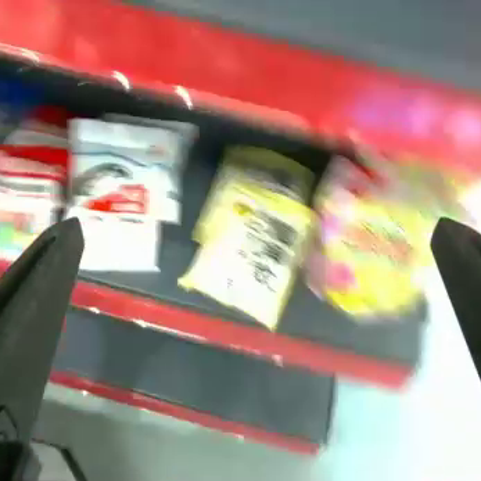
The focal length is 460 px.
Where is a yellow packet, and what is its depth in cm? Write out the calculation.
Position in the image: (244, 265)
Edges: (213, 231), (296, 271)
Size in pixels = sqrt((296 - 213)**2 + (271 - 231)**2) = 92 px
Actual size ~ 12.6 cm
Distance from the camera = focal length * actual size / size in pixels = 460 * 12.6 / 92 = 63.0 cm
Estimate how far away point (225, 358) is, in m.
0.98
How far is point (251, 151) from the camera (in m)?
0.73
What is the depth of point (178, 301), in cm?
60.9
